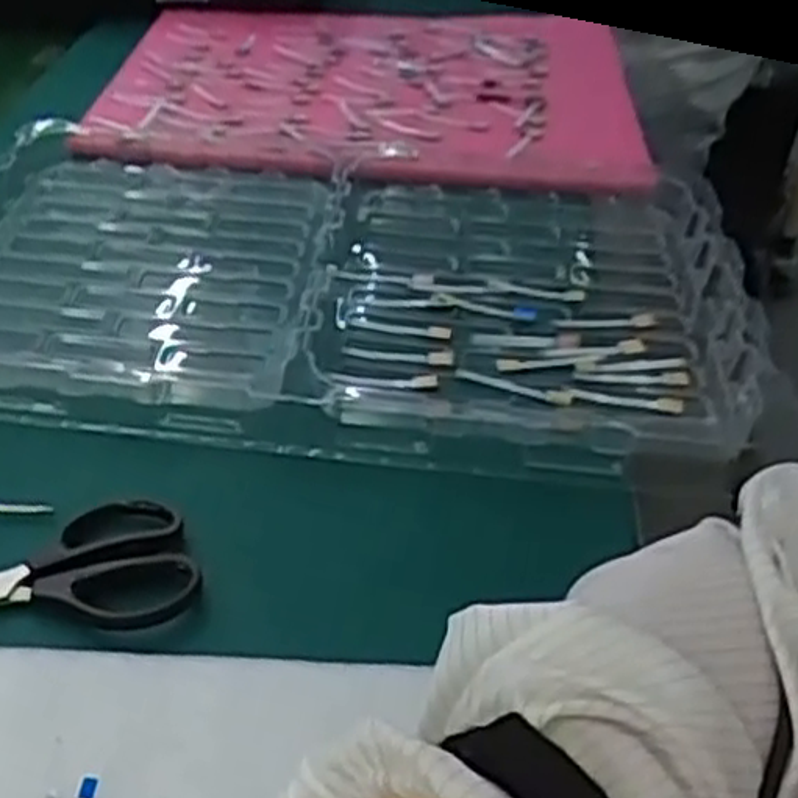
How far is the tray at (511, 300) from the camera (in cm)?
60.6
